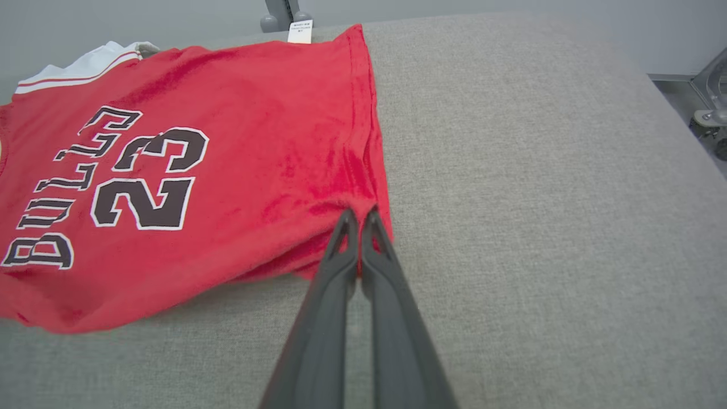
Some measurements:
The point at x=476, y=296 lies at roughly 6 in from the camera.
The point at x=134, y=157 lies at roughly 9 in from the camera.
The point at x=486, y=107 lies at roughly 9 in from the camera.
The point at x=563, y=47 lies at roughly 11 in from the camera.
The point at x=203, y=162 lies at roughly 8 in from the camera.
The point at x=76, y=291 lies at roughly 7 in from the camera.
